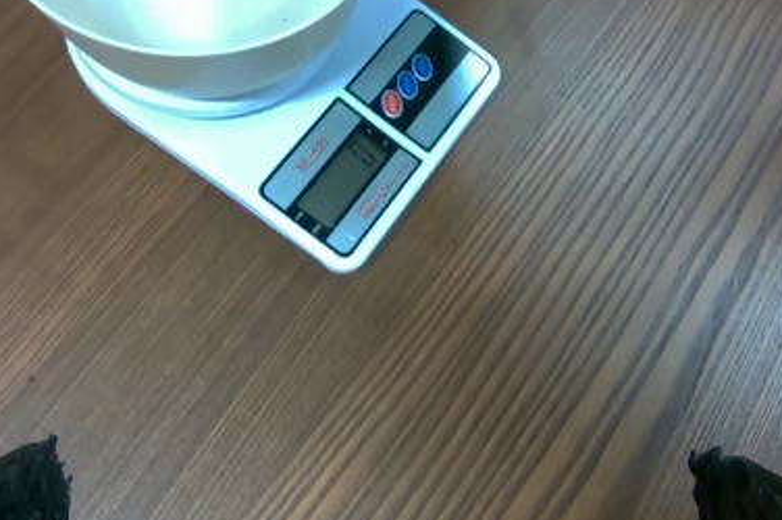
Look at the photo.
Do you need to move left to be aligned with the white scale at pixel 331,152?
a) Yes b) No
a

What is the remaining forward travel for the fingers to reach the white scale at pixel 331,152?
a) 0.555 m b) 0.118 m c) 0.256 m
c

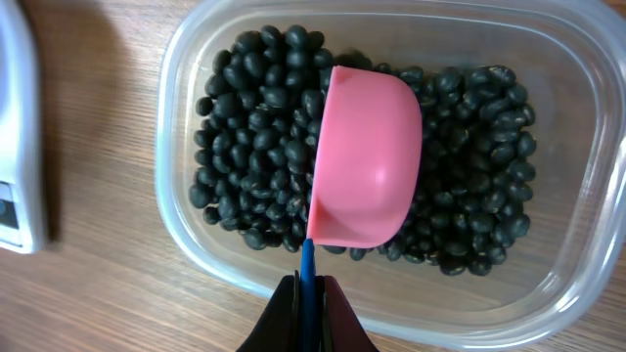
Do you need to move left to be aligned with the scale at pixel 22,216?
a) No b) Yes
b

What is the remaining forward travel for the fingers to reach the scale at pixel 22,216?
a) 0.135 m b) 0.069 m
a

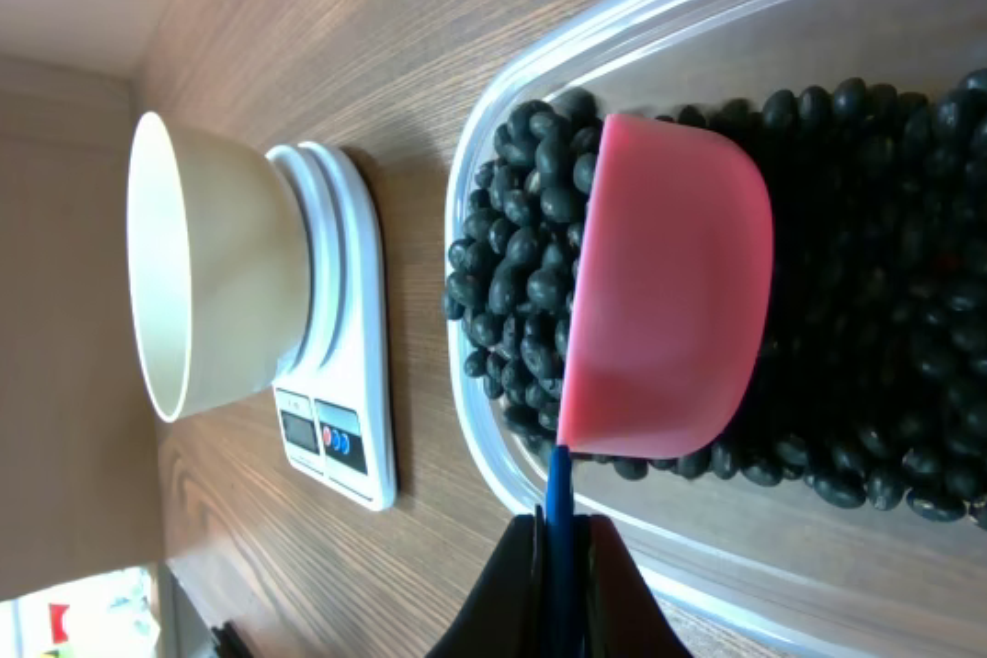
Do you need to move left to be aligned with the scale at pixel 331,392?
a) No b) Yes
b

What is the remaining forward travel for the fingers to reach the scale at pixel 331,392?
a) 0.089 m b) 0.145 m c) 0.236 m
c

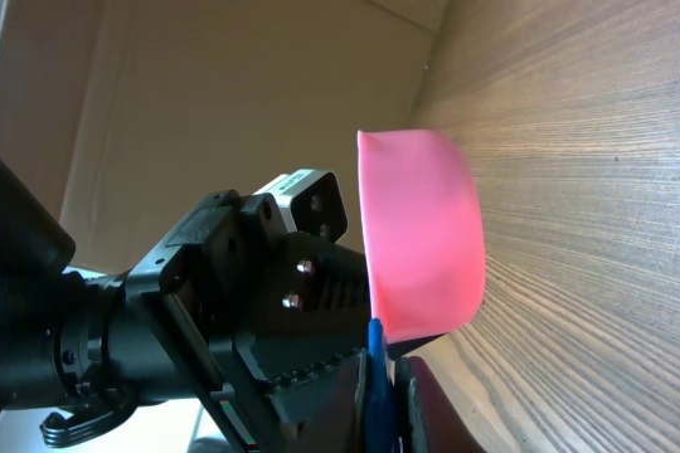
What is the remaining forward travel for the fingers to reach the pink scoop at pixel 422,222?
a) 0.043 m b) 0.030 m
b

